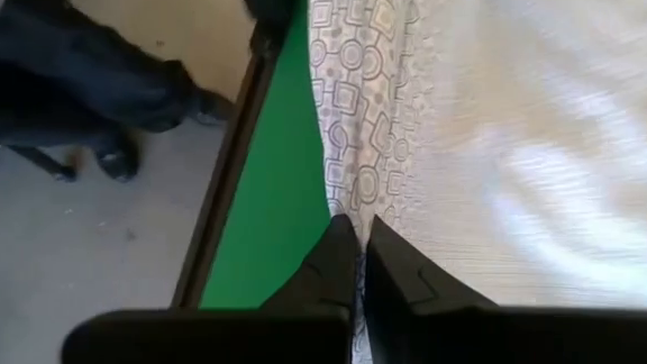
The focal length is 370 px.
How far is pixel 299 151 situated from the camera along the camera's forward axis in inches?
10.11

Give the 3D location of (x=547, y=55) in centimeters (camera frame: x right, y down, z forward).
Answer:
(15.3, -8.6, 24.7)

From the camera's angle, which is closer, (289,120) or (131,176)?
(289,120)

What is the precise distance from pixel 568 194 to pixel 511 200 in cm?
3.6

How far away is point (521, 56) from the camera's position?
0.822 ft

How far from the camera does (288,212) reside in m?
0.251

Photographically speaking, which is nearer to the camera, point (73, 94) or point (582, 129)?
point (582, 129)

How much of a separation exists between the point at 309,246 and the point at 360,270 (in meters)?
0.159

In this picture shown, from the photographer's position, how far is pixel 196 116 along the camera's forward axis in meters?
0.969

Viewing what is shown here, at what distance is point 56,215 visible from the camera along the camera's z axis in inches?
40.56

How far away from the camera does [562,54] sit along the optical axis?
0.806 feet

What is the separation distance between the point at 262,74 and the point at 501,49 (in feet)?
0.559

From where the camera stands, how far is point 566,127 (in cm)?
24.1

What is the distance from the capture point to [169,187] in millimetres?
1010

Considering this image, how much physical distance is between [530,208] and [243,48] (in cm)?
99.4

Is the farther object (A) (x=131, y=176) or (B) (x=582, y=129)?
(A) (x=131, y=176)

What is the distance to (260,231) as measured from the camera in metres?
0.250

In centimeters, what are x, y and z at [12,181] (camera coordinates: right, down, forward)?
(-91.9, -0.2, 106.1)

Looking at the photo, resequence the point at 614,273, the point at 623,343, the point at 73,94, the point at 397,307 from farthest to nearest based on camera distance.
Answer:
1. the point at 73,94
2. the point at 614,273
3. the point at 397,307
4. the point at 623,343

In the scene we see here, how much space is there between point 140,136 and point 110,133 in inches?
4.63

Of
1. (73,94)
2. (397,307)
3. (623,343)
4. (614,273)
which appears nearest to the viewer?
(623,343)

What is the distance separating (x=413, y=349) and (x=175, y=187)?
1040 millimetres

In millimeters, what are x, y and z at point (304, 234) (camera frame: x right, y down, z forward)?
(-13, 35, 248)
